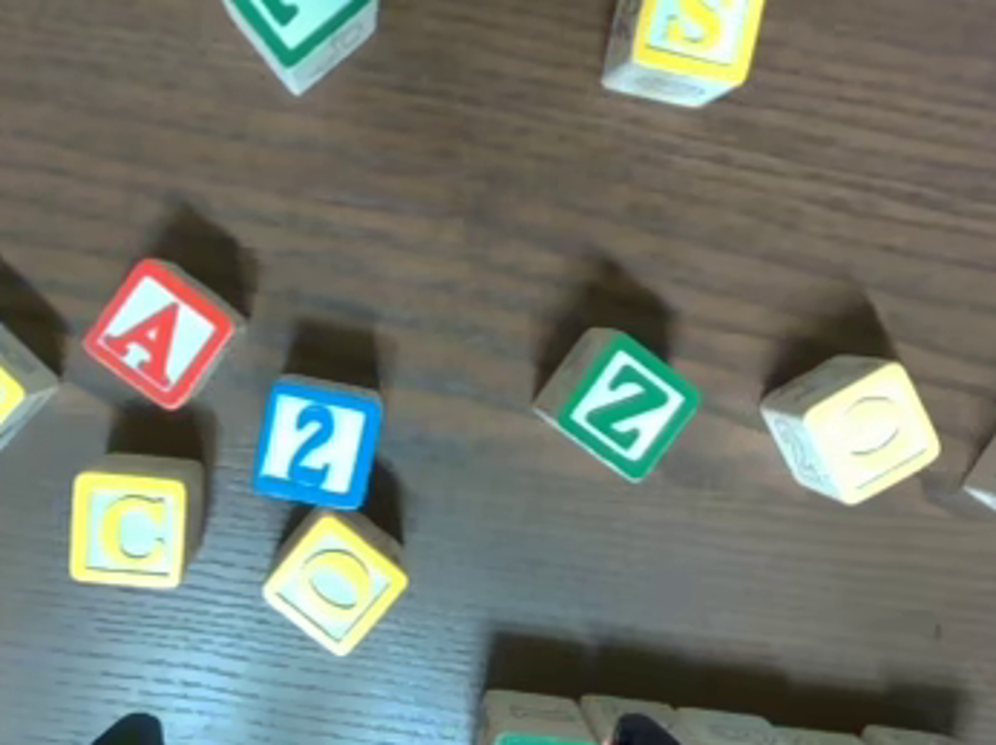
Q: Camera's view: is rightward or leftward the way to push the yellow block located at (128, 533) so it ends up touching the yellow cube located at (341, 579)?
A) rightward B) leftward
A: A
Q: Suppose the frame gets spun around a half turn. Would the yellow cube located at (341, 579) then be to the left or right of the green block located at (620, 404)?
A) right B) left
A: A
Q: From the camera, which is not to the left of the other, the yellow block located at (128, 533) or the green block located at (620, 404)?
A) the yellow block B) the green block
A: B
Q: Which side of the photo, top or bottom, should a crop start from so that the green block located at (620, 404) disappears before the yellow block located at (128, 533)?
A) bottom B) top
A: B
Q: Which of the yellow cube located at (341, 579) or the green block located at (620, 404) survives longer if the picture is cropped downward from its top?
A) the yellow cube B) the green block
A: A
